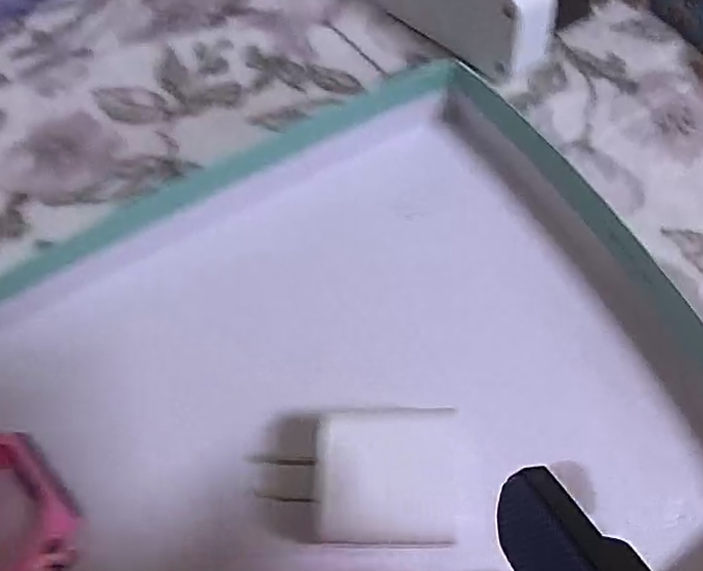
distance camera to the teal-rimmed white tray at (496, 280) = 239 mm
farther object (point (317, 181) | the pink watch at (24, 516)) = point (317, 181)
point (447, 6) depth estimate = 291 mm
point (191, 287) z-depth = 247 mm
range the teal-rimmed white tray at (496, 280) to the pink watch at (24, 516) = 201 mm
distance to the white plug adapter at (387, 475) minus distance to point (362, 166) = -94 mm
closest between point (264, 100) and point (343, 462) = point (343, 462)
